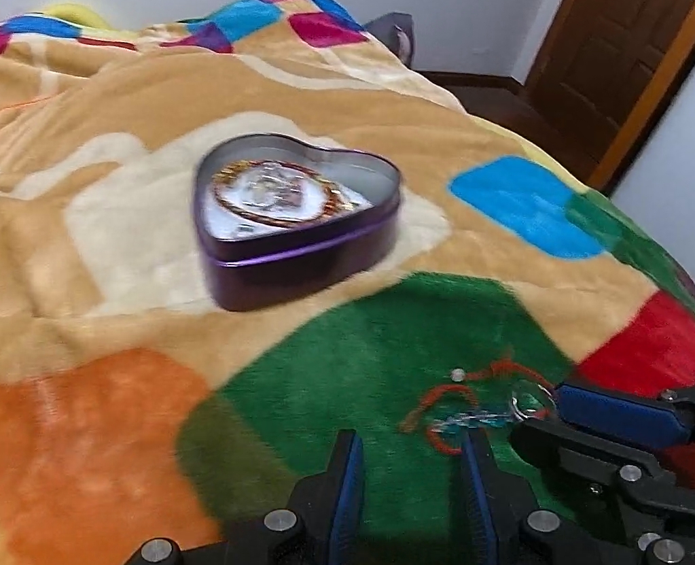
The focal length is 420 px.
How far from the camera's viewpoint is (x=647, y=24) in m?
1.153

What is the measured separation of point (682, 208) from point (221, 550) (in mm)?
1240

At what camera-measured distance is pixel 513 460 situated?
0.129 m

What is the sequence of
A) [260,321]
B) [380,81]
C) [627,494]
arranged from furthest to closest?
[380,81] > [260,321] > [627,494]

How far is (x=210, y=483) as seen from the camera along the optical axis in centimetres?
11.0

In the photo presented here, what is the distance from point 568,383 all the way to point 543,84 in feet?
7.043

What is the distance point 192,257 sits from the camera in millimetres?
187

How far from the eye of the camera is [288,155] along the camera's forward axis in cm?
21.4

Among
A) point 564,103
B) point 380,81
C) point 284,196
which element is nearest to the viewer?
point 284,196

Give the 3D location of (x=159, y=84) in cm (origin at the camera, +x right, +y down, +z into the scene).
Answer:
(-14.0, -14.5, 25.8)

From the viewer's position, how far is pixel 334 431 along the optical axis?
13.4cm

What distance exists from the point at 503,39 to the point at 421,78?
63.25 inches

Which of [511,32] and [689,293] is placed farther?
[511,32]

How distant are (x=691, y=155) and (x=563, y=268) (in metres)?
1.031

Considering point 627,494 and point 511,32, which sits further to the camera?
point 511,32

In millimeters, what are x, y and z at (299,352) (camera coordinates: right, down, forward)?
(-18, 26, 156)

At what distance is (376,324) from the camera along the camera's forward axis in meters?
0.165

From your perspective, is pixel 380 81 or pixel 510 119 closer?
pixel 380 81

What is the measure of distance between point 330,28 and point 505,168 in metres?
0.504

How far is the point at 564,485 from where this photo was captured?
0.122 metres

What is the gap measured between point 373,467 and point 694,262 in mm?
1182

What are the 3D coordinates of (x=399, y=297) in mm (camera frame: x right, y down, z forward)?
(21, 6, 172)

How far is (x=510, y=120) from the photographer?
173.9 cm
